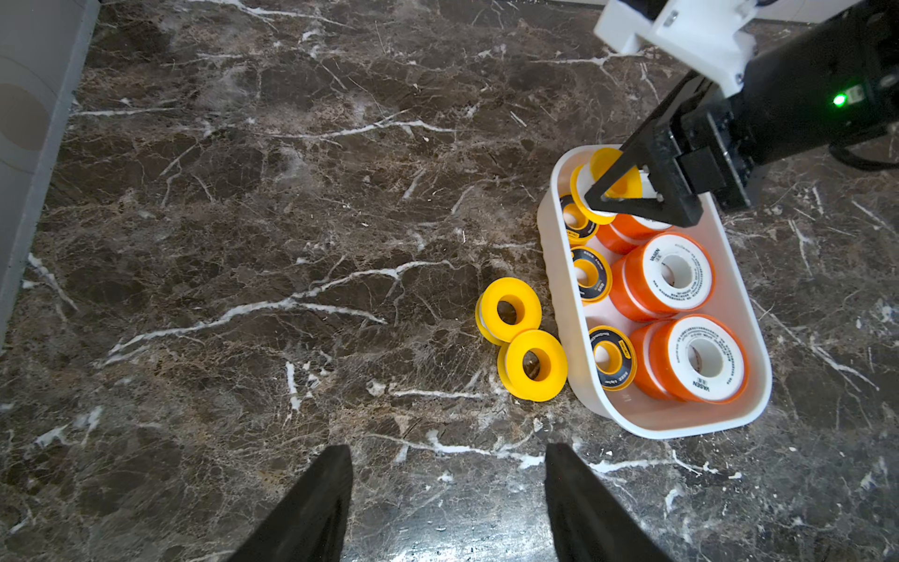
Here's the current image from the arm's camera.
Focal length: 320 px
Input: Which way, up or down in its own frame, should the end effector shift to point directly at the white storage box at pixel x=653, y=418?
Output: down
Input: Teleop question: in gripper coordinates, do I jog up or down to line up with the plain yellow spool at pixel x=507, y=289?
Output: down
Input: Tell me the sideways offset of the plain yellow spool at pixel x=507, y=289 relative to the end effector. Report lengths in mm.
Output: right 58
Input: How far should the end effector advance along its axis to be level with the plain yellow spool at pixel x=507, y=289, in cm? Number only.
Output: 19.9
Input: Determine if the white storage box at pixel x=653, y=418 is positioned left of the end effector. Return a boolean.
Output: false
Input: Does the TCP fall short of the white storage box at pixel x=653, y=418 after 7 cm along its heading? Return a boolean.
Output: true
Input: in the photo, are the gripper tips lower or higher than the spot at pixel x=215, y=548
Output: higher
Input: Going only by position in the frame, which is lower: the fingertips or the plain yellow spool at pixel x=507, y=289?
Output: the fingertips
